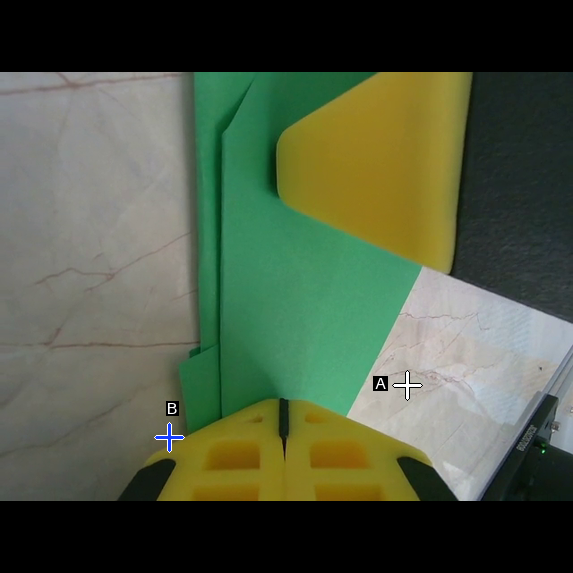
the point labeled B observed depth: 74 mm.
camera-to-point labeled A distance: 147 mm.
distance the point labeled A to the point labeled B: 106 mm.
